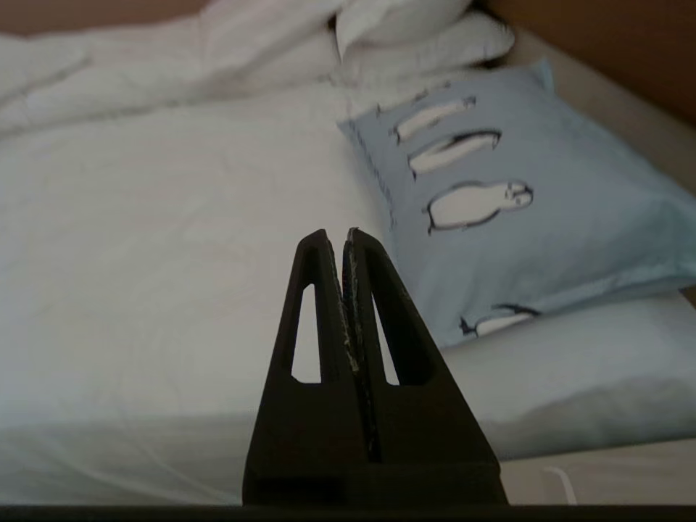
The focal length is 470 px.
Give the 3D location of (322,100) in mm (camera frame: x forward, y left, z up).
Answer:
(1170, 69, 404)

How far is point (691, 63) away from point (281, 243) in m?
0.59

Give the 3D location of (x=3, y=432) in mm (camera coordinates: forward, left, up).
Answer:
(528, 421, -209)

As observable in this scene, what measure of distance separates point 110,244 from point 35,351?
235 millimetres

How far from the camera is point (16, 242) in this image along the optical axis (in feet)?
2.62

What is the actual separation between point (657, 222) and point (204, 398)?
523 mm

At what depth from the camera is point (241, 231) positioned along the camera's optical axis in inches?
30.17

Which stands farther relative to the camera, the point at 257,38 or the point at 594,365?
the point at 257,38

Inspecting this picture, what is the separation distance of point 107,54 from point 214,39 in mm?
457

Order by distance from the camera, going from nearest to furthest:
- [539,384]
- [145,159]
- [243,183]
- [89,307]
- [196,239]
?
1. [539,384]
2. [89,307]
3. [196,239]
4. [243,183]
5. [145,159]

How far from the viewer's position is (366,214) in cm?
76.7

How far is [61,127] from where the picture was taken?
47.61 inches

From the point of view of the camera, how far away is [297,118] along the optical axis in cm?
110.4

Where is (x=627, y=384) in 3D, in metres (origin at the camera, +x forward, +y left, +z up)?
(0.531, -0.302, -0.134)

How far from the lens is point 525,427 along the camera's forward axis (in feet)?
1.77

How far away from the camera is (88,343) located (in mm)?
596

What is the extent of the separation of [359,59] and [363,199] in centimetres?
54.9

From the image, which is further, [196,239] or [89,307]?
[196,239]

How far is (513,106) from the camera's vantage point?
2.133 feet

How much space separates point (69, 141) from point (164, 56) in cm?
36.6

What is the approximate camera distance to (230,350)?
0.58 m

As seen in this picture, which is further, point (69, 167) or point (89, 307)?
point (69, 167)

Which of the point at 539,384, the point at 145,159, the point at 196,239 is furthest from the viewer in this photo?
the point at 145,159
